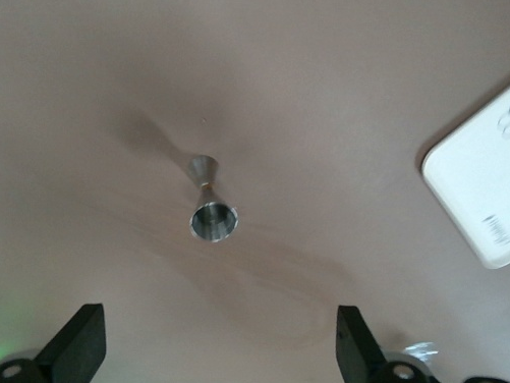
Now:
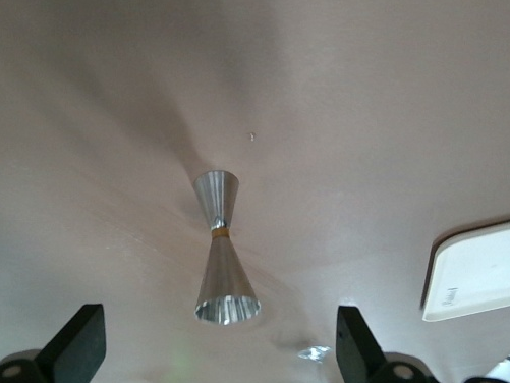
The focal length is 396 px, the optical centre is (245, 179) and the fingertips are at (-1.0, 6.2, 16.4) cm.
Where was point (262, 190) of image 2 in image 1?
[237, 163]
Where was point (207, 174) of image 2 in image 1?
[191, 162]
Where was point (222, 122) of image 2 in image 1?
[179, 117]
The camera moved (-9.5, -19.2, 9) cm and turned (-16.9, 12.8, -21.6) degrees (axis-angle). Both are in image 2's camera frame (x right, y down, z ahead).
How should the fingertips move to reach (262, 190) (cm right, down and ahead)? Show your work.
Match in image 1: (237, 163)
Lens distortion: small
Without the rotation = (237, 163) rotated by (16.9, -12.8, 21.6) degrees = (175, 22)
Disparity in y = 22 - 190 = -168 px
Pixels from centre = 22 - 179 = -157 px
Depth = (focal length · move down - pixels from centre · move ahead) / disparity = (396 · (-19.2) - (-157) · 9) / (-168) = (-7603.2 - (-1413)) / (-168) = -6190.2 / (-168) = 36.8 cm
Right of the camera = (x - centre x) · depth / focal length = (262 - 245) · 36.8 / 396 = 1.6 cm
Down from the camera = (y - centre y) · depth / focal length = (190 - 179) · 36.8 / 396 = 1.0 cm
From the fingertips = (right, down, depth) - fingertips = (1.6, 1.0, 36.8) - (-1.0, 6.2, 16.4) = (2.6, -5.2, 20.4) cm
If I closed now, would that point be between the fingertips? no
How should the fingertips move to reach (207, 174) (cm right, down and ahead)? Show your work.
Match in image 1: (191, 162)
Lens distortion: small
Without the rotation = (191, 162) rotated by (16.9, -12.8, 21.6) degrees = (126, -2)
Disparity in y = -2 - 174 = -176 px
Pixels from centre = -2 - 179 = -181 px
Depth = (focal length · move down - pixels from centre · move ahead) / disparity = (396 · (-19.2) - (-181) · 9) / (-176) = (-7603.2 - (-1629)) / (-176) = -5974.2 / (-176) = 33.9 cm
Right of the camera = (x - centre x) · depth / focal length = (207 - 245) · 33.9 / 396 = -3.3 cm
Down from the camera = (y - centre y) · depth / focal length = (174 - 179) · 33.9 / 396 = -0.4 cm
From the fingertips = (right, down, depth) - fingertips = (-3.3, -0.4, 33.9) - (-1.0, 6.2, 16.4) = (-2.3, -6.6, 17.5) cm
If I closed now, would that point be between the fingertips? no
